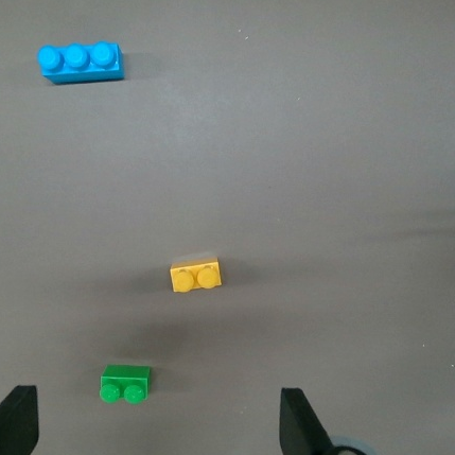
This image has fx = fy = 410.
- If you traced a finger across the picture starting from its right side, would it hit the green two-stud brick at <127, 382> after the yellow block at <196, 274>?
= yes
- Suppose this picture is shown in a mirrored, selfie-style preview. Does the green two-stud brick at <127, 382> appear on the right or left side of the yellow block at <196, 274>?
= right
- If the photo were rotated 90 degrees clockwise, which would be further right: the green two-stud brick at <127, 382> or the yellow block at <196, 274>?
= the yellow block
